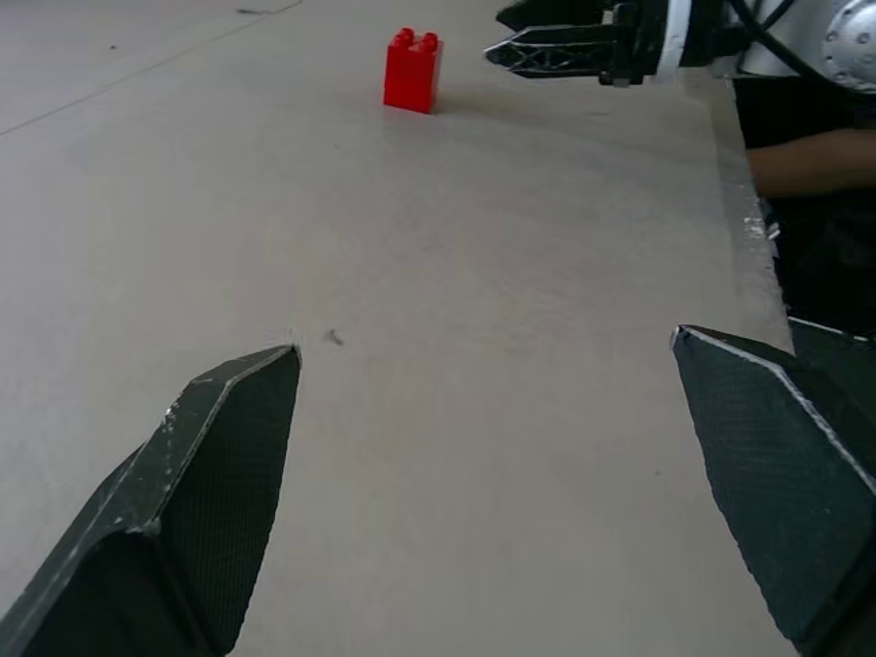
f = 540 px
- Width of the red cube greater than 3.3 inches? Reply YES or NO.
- NO
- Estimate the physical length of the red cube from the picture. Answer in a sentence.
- The overall length of the red cube works out to 1.9 inches.
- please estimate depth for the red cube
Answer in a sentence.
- Relative to the camera, the red cube sits at a depth of 13.4 inches.
